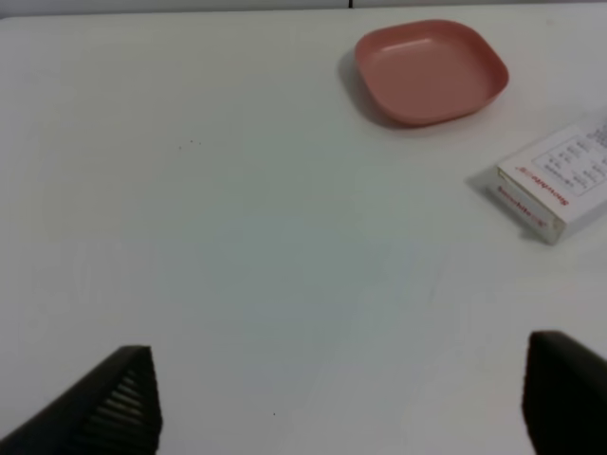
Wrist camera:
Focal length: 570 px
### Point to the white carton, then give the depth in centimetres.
(559,184), 44.7 cm

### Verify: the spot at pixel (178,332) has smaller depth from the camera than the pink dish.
Yep

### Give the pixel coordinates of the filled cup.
Not found

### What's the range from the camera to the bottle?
Not found

